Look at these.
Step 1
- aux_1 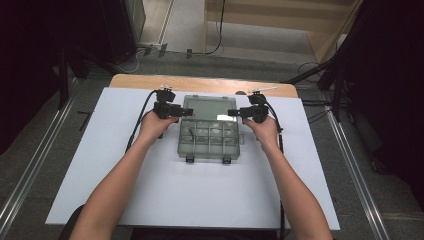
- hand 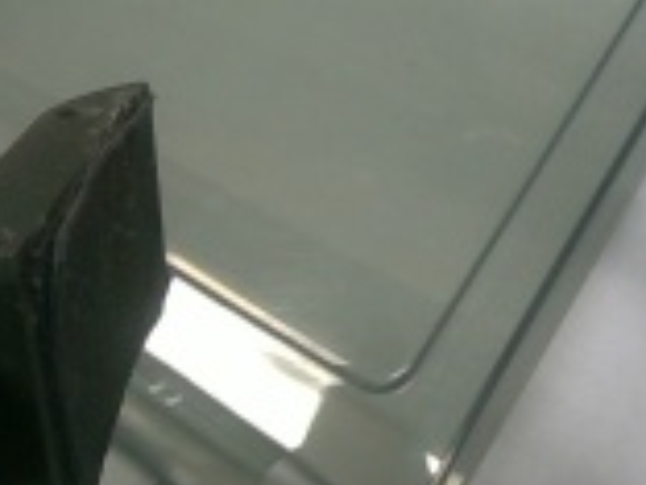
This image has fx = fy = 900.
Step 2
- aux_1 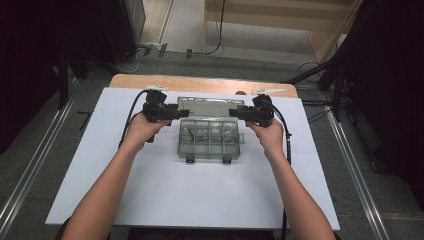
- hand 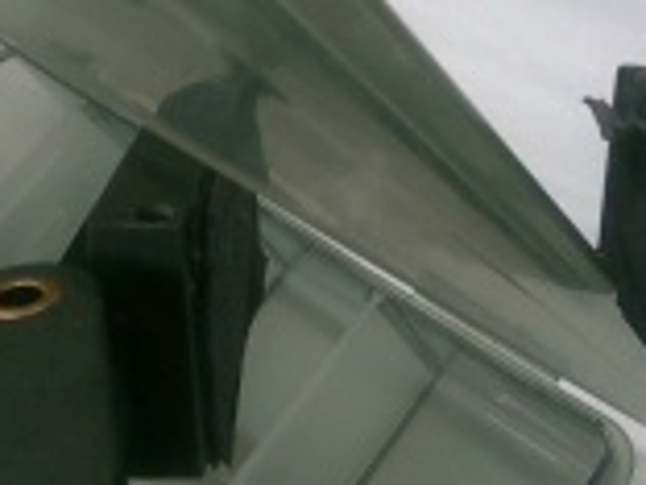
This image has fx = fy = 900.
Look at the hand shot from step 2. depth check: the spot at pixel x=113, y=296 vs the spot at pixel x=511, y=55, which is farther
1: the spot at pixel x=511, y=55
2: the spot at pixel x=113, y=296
1
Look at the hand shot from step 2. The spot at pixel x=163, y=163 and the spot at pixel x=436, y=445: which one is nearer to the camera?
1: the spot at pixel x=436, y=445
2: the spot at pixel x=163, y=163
2
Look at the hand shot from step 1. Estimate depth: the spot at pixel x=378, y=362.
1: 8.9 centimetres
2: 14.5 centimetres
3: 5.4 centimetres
2
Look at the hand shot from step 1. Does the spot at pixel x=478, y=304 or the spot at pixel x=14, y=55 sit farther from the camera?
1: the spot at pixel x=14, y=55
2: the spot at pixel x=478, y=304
1
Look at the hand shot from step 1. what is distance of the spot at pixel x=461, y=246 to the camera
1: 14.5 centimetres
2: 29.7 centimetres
1
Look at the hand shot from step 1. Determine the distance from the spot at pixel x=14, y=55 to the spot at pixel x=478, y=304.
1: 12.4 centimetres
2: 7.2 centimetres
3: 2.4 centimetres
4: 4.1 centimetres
1
